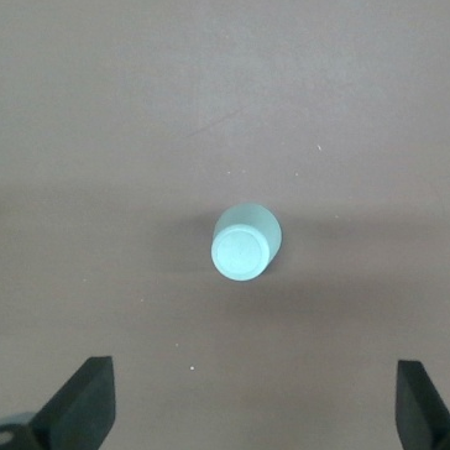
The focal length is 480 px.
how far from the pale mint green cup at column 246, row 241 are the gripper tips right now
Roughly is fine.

The gap is 30 centimeters.

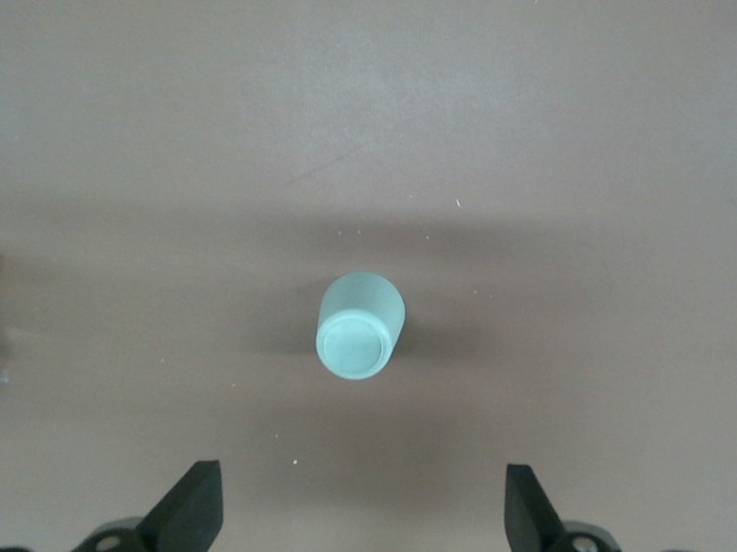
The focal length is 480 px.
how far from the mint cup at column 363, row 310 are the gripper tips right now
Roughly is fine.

The gap is 20 centimeters.

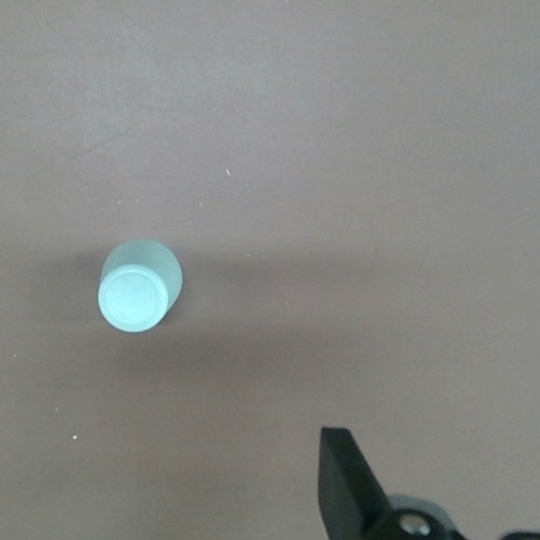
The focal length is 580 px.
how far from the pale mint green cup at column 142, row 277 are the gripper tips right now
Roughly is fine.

The gap is 30 centimeters.

